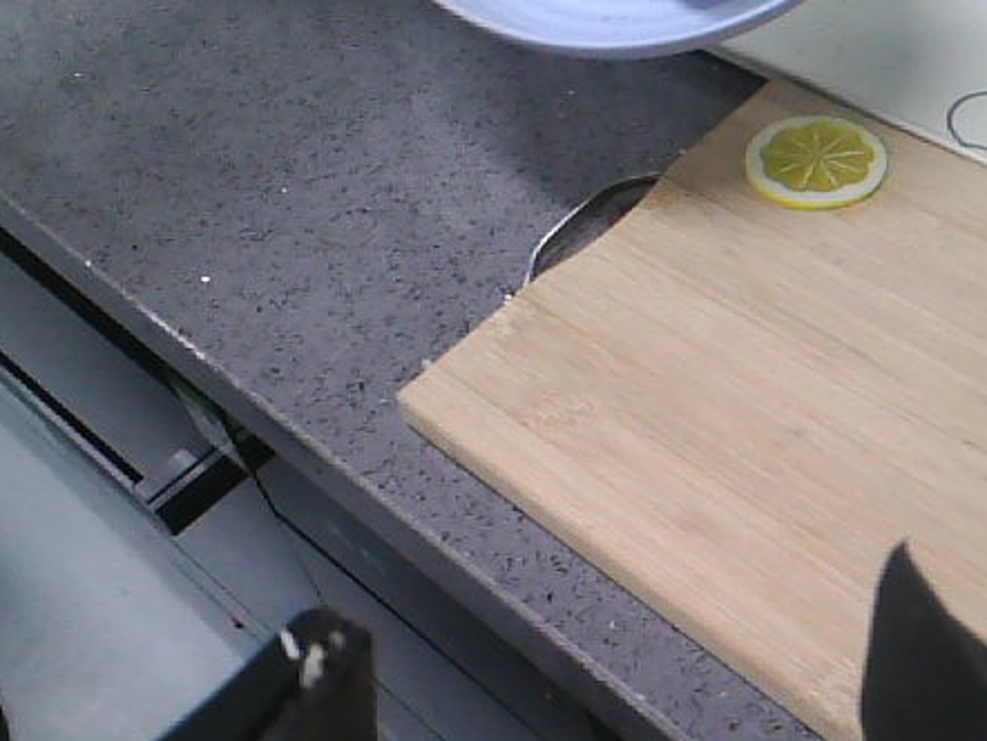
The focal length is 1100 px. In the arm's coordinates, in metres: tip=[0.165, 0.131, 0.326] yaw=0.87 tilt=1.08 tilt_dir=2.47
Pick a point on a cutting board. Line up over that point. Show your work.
Cutting board: pixel (887, 409)
Spot straight below the gripper: below the picture
Offset right in the picture ≈ 0.087 m
Offset up in the picture ≈ 0.191 m
Picture right, in the arm's axes = (cos(yaw), sin(yaw)) = (cos(0.87), sin(0.87)) = (0.645, 0.764)
Picture up, in the arm's axes = (-sin(yaw), cos(yaw)) = (-0.764, 0.645)
Move = offset right × picture right + offset up × picture up = 0.087 × (0.645, 0.764) + 0.191 × (-0.764, 0.645) = (-0.090, 0.190) m
Target = tip + move = (0.165, 0.131) + (-0.090, 0.190) = (0.075, 0.321) m
Length of the move = √((-0.090)² + 0.190²) = 0.210 m
Lined up already (within 0.02 m)? 0.210 ≥ 0.02, so no
